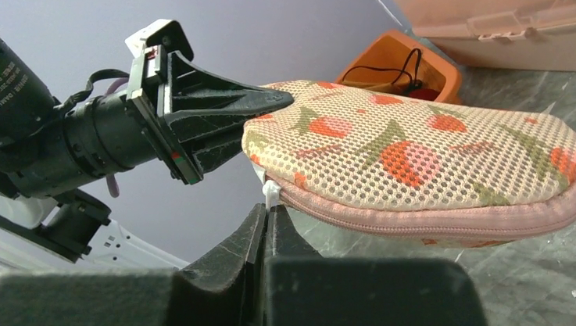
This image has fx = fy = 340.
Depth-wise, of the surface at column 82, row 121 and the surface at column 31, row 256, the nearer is the surface at column 82, row 121.
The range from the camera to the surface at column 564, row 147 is 17 centimeters.
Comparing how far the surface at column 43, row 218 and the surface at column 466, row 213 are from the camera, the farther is the surface at column 43, row 218.
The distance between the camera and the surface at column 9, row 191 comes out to 26 centimeters.
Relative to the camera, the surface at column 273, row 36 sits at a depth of 83 centimeters.
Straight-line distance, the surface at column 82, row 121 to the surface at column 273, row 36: 67 centimeters.
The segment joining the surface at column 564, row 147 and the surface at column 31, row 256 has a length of 79 centimeters.
